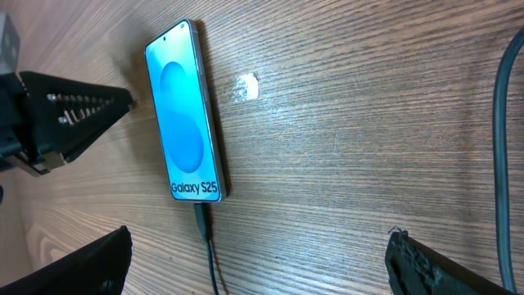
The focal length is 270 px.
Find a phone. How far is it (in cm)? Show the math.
Position in the image: (173, 56)
Endpoints: (168, 29), (199, 201)
Size in pixels = √((199 - 168)² + (201 - 29)²) = 175 px
Physical size ≈ 14.5 cm
Distance = focal length × physical size / size in pixels = 270 × 14.5 / 175 = 22.4 cm
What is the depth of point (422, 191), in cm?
13.2
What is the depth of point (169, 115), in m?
0.234
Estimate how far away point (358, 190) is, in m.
0.152
